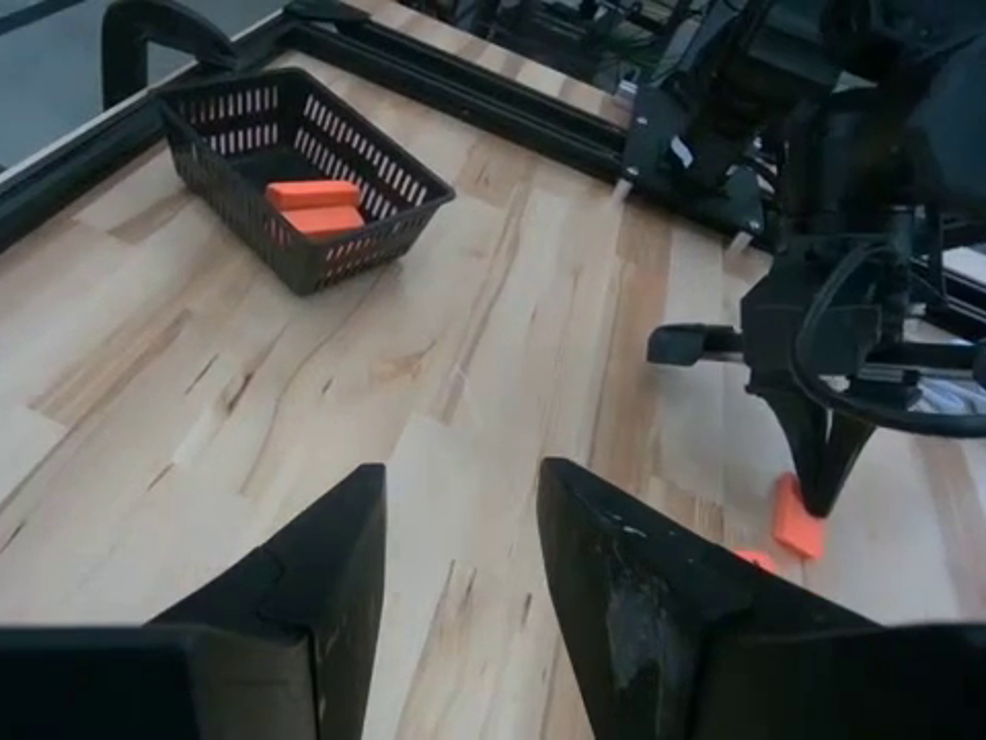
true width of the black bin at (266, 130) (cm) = 16
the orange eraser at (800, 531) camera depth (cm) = 36
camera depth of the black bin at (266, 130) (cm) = 45
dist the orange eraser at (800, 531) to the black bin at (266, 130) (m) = 0.41
